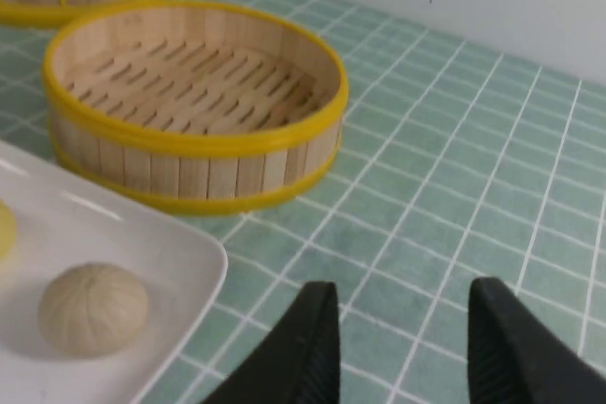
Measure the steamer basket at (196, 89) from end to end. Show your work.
Actual size ≈ 20.3 cm
Edge pixels: (48, 107), (344, 107)
Size in pixels = 344 - 48 = 296 px
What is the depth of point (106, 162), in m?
0.424
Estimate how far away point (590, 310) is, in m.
0.443
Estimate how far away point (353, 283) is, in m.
0.420
